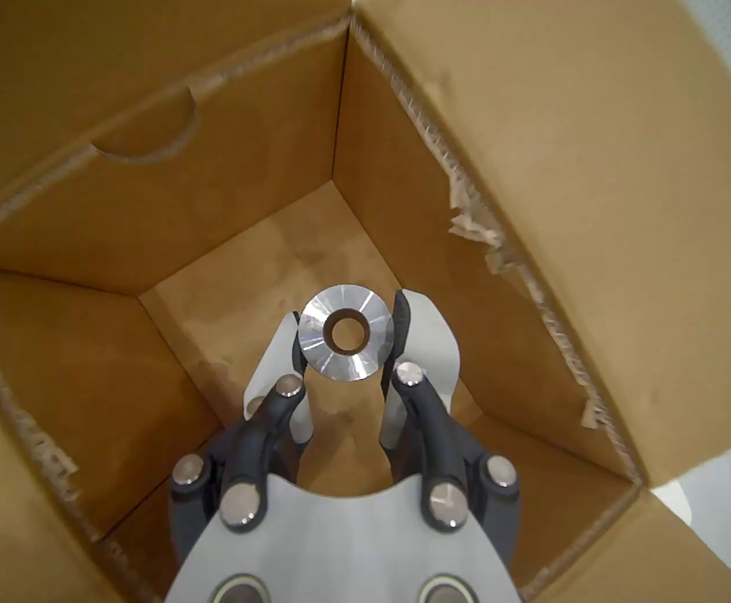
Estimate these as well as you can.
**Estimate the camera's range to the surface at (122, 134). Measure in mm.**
118 millimetres.

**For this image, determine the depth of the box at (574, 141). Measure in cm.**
12.9 centimetres.

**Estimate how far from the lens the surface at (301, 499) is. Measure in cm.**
6.0 centimetres.

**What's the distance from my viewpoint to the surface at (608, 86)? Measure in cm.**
12.2 centimetres.

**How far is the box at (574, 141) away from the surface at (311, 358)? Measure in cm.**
15.5 centimetres.

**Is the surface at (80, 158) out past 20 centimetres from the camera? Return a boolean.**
False

